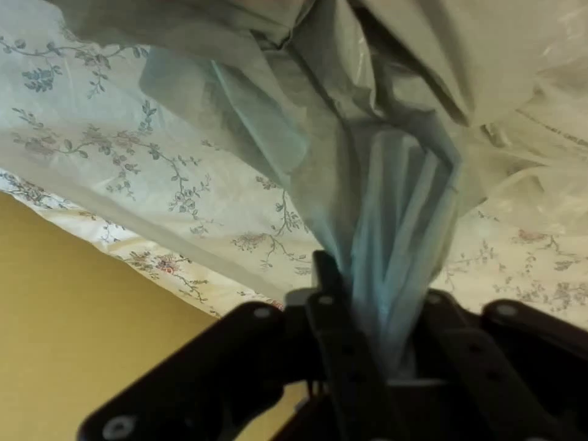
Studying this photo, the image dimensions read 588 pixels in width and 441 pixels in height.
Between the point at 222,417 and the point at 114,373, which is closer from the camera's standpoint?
the point at 222,417

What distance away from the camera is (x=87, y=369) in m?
0.635

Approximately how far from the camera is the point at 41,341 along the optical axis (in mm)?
604

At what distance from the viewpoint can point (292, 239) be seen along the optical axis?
0.504 m

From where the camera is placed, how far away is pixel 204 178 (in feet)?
1.423

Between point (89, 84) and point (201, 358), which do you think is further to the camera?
point (89, 84)

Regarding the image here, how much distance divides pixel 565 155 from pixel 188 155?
293mm

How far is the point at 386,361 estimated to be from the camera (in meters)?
0.123

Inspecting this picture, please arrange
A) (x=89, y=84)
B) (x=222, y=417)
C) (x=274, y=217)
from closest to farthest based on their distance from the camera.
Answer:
(x=222, y=417) < (x=89, y=84) < (x=274, y=217)

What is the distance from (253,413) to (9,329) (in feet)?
1.961

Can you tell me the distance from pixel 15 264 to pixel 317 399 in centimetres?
65.1

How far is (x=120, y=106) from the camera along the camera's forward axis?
36.8 centimetres

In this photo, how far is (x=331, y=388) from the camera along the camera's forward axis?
0.087 m

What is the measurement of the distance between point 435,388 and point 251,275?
0.474 meters

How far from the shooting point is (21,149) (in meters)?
0.402

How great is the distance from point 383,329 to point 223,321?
0.044 meters

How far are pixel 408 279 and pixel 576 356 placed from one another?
43mm

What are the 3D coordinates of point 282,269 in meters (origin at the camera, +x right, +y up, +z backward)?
(-0.015, -0.060, -0.548)

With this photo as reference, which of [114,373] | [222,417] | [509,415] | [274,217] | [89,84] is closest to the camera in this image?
[509,415]

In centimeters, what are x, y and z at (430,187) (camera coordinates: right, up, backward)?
(4.2, 1.0, -14.0)

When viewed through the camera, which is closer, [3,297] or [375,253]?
[375,253]

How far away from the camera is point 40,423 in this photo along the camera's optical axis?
0.571 meters

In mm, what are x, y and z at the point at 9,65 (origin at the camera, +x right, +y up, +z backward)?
(-220, 120, -340)
